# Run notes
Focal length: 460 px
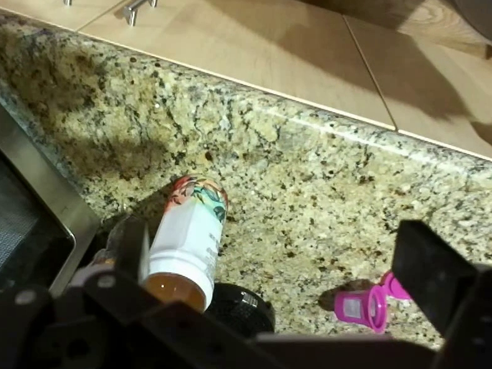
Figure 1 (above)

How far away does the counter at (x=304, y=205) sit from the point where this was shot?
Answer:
About 19.8 inches.
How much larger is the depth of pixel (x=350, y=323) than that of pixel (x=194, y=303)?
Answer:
About 9.0 inches.
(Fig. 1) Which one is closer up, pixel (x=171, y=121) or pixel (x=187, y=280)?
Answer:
Pixel (x=187, y=280).
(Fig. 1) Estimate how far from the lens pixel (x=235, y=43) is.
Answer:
About 23.5 inches.
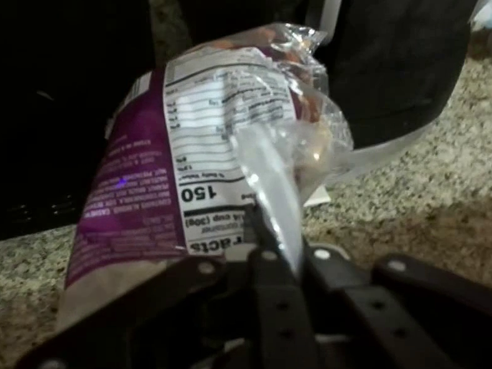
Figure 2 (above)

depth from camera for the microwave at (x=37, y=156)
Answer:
About 13.3 inches.
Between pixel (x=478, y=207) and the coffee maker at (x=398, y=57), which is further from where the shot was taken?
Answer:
Pixel (x=478, y=207).
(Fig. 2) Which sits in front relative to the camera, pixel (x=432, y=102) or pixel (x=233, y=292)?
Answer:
Pixel (x=233, y=292).
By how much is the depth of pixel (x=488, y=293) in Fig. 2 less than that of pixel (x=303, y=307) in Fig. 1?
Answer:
18.3 inches.
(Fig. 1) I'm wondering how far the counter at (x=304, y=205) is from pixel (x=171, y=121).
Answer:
About 6.6 inches.
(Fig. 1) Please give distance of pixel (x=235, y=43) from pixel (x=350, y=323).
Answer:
About 15.2 inches.
